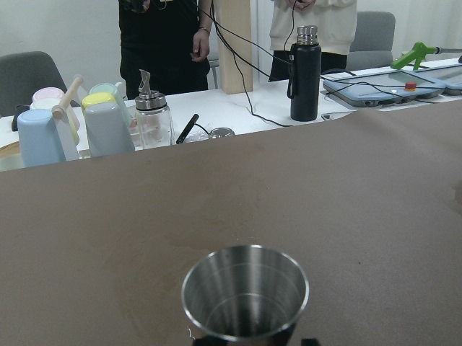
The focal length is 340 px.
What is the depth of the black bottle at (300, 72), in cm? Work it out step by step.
Physical size ≈ 7.0 cm
Endpoints: (290, 72), (319, 74)
Apparent size = √((319 − 290)² + (74 − 72)²) = 29 px
Distance from the camera = focal length × physical size ÷ apparent size = 340 × 7.0 ÷ 29 = 82.1 cm
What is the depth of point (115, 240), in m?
0.337
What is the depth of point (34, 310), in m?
0.267
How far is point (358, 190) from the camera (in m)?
0.390
